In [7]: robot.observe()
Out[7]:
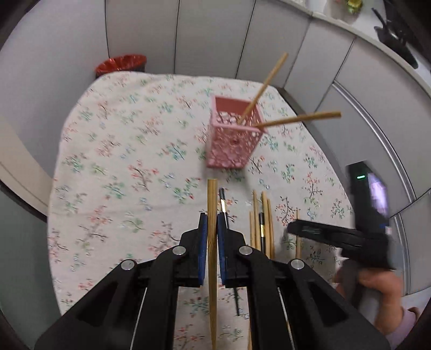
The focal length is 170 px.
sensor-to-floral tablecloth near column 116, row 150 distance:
26.6cm
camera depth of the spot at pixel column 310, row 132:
87.7cm
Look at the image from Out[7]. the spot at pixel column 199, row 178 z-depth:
26.7cm
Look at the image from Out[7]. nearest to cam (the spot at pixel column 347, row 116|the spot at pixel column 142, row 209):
The spot at pixel column 142, row 209
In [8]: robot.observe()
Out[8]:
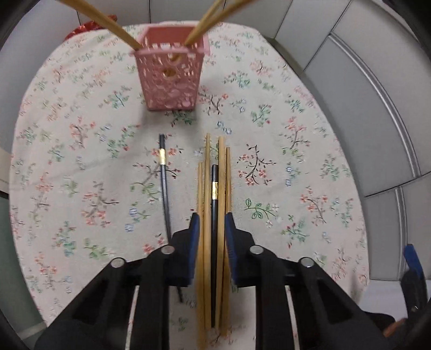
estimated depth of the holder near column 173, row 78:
15.1cm
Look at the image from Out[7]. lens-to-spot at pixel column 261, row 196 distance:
26.8cm
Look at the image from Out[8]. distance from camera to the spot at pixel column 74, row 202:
15.1cm
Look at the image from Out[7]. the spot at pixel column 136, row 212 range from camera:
22.2cm
